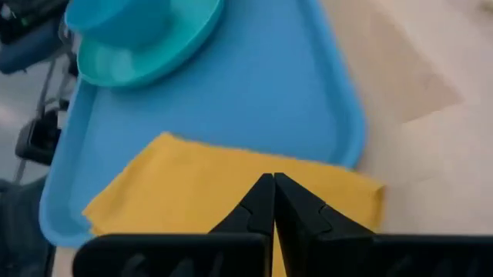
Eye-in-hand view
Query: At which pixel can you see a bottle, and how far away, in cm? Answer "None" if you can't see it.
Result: None
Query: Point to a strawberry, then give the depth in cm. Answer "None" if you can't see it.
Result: None
